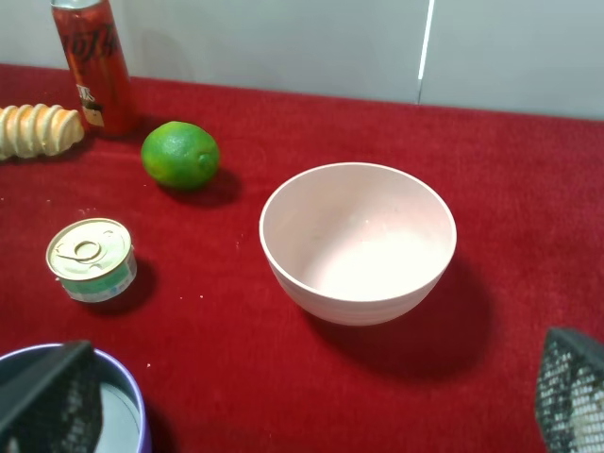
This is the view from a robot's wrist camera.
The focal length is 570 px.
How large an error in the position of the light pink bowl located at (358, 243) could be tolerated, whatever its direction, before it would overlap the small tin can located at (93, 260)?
approximately 0.109 m
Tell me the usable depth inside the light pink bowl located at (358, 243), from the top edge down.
approximately 0.066 m
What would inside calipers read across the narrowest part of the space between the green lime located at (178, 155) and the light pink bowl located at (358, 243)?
approximately 0.101 m
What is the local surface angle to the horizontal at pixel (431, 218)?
approximately 74 degrees
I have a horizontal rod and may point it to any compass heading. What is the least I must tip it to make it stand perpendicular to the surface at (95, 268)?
approximately 87 degrees
